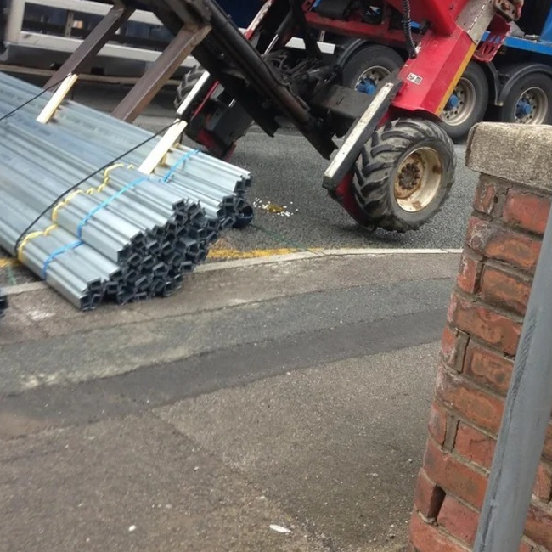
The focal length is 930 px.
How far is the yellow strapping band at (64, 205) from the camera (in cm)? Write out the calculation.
Edge pixels: (80, 187), (51, 220)
Real size ≈ 24.6 cm
Size in pixels = sqrt((80 - 51)^2 + (220 - 187)^2) = 44 px
Distance from the camera = focal length * real size / size in pixels = 930 * 24.6 / 44 = 520.0 cm
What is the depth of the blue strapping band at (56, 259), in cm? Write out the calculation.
Edge pixels: (41, 277), (80, 238)
Real size ≈ 28.9 cm
Size in pixels = sqrt((80 - 41)^2 + (277 - 238)^2) = 55 px
Distance from the camera = focal length * real size / size in pixels = 930 * 28.9 / 55 = 488.7 cm
